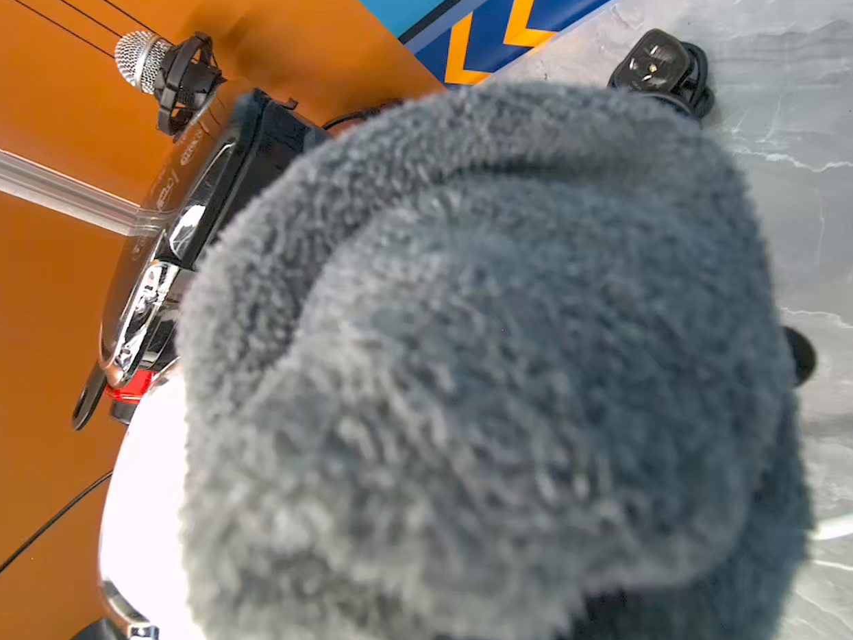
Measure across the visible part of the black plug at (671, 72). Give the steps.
True size ≈ 6.0 cm
Endpoints: (626, 55), (709, 86)
Apparent size = √((709 - 626)² + (86 - 55)²) = 89 px
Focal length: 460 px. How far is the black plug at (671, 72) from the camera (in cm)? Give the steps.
Depth = focal length · true size / apparent size = 460 · 6.0 / 89 = 31.0 cm
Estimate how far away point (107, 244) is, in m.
0.792
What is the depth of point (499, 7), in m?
0.456
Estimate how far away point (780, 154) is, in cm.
28.7
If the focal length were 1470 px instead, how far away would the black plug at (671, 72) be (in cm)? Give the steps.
Depth = focal length · true size / apparent size = 1470 · 6.0 / 89 = 99.1 cm
